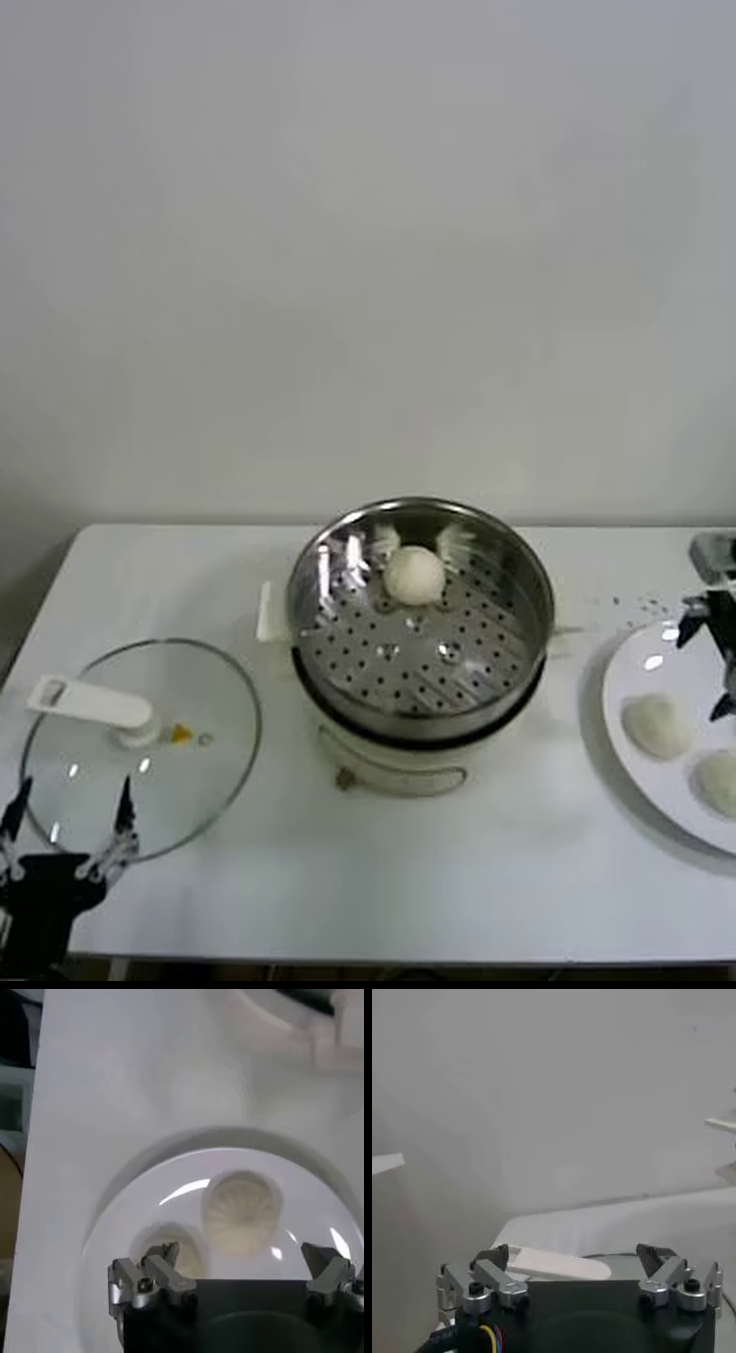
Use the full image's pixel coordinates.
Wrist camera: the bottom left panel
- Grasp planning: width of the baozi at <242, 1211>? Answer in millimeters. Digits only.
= 84
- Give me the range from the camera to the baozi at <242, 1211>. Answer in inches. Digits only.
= 13.8
